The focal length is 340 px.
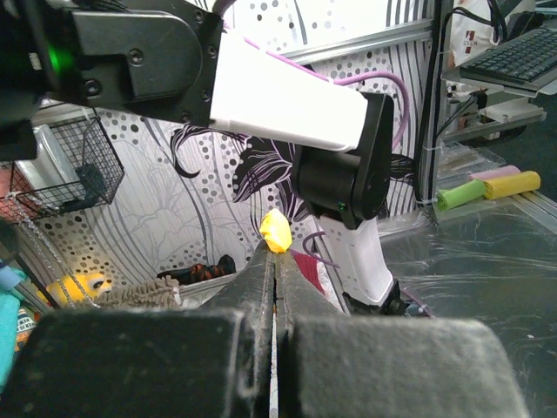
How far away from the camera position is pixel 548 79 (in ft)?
1.662

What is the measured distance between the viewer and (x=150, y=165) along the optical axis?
0.722 m

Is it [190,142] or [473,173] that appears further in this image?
[473,173]

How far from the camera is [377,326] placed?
0.111ft

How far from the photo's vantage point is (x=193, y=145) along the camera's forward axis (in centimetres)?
71.4

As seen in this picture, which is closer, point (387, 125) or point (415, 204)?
point (387, 125)

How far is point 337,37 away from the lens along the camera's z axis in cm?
63.6

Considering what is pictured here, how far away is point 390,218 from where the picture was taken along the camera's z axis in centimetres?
84.9

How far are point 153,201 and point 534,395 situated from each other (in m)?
0.778

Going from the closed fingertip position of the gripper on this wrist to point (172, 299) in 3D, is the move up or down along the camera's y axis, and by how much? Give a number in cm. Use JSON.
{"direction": "down", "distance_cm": 16.9}

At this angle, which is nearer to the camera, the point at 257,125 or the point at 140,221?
the point at 257,125

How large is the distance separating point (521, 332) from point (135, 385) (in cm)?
71.1

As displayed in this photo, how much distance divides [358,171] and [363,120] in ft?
0.157

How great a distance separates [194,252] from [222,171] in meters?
0.244

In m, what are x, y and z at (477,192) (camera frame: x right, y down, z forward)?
(0.502, -0.056, 0.844)

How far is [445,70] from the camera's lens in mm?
695

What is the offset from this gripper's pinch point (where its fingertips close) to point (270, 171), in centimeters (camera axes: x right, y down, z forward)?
(-1.7, -11.2, 62.5)

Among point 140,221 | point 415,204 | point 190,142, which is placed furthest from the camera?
point 415,204

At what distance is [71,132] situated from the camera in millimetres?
629

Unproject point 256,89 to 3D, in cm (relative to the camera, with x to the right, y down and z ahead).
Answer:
(-1.5, -8.4, 22.6)

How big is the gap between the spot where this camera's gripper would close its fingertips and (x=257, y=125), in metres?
0.115

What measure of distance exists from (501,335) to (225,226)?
0.605 metres

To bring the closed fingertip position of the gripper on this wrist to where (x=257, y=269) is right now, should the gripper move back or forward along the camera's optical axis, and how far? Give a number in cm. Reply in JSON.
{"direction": "back", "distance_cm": 4.0}

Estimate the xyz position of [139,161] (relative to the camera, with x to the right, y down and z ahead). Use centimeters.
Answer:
(-29.5, -11.2, 71.5)

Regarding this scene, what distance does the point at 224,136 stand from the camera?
71.3 cm

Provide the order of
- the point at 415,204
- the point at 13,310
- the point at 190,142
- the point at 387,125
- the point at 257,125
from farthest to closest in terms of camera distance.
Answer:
the point at 415,204, the point at 190,142, the point at 13,310, the point at 387,125, the point at 257,125

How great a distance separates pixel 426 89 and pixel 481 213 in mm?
333
